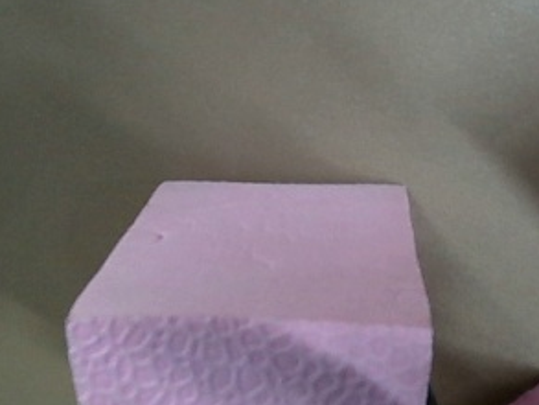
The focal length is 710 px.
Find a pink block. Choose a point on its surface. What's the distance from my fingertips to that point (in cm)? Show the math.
Where the fingertips would meet: at (268, 387), depth ≈ 16.4 cm
Pink block: at (247, 335), depth ≈ 11.4 cm
Forward = object depth − fingertip depth = 11.4 − 16.4 = -5.0 cm
Right of the fingertips ≈ 0.0 cm
Down from the fingertips ≈ -2.6 cm
Distance = √(forward² + right² + down²) = √((-5.0)² + 0.0² + (-2.6)²) = 5.6 cm
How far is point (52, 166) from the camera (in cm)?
17.5
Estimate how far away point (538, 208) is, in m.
0.169
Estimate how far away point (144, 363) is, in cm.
11.6
